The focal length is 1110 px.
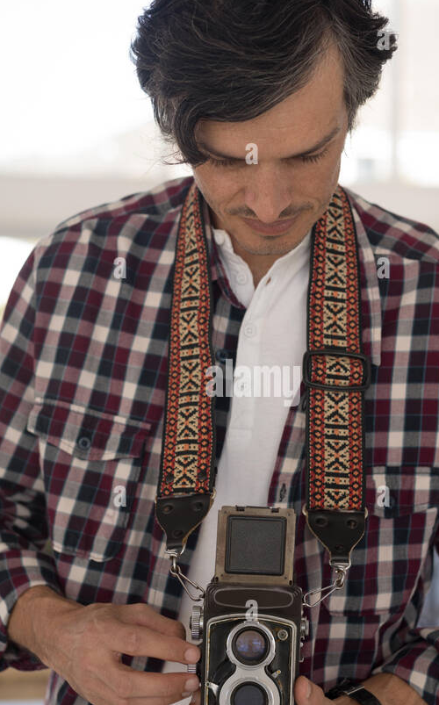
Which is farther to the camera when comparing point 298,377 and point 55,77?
point 55,77

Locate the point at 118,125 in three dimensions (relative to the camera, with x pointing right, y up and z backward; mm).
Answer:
(-715, 1611, -8102)

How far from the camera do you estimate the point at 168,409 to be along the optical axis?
1146 millimetres

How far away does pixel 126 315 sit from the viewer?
1.20 metres

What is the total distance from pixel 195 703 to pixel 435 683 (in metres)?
0.27

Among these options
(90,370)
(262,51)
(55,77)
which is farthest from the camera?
(55,77)

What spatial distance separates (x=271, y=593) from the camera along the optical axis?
98 centimetres

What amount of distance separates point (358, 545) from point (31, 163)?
7221mm

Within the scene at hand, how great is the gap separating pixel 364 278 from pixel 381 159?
25.4ft

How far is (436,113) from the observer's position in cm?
859

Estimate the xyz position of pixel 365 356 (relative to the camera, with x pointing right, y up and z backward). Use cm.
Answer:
(15, 0, -114)

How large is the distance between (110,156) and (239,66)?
7.24 m

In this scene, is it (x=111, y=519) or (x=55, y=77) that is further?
(x=55, y=77)

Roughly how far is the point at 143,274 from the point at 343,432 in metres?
0.29

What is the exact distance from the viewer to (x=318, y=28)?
1.03 meters

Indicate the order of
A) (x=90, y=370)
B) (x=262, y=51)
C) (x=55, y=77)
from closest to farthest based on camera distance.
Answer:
(x=262, y=51)
(x=90, y=370)
(x=55, y=77)

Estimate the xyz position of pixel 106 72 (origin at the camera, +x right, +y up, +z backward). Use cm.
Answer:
(-80, 199, -810)

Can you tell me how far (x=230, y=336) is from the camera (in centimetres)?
120

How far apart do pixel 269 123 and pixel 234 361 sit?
0.27 m

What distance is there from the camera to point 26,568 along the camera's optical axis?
3.81ft

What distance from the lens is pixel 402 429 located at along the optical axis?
1.15 meters

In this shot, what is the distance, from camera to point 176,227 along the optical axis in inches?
48.8

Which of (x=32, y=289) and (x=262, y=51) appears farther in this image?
(x=32, y=289)
